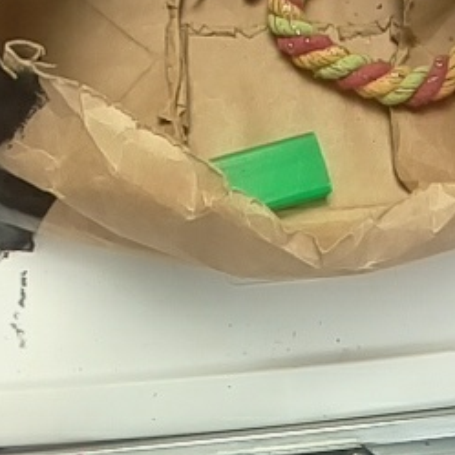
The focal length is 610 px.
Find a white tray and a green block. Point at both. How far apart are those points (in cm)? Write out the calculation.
White tray: pixel (216, 346), depth ~ 28.4 cm
Green block: pixel (275, 172), depth ~ 27.5 cm
Offset in the image plane ~ 8.4 cm
Depth offset = 28.4 - 27.5 = 0.9 cm
Total distance = sqrt(offset in the image plane**2 + depth offset**2) = sqrt(8.4**2 + 0.9**2) = 8.4 cm
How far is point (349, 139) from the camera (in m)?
0.290
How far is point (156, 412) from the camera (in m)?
0.283
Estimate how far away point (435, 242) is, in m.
0.168
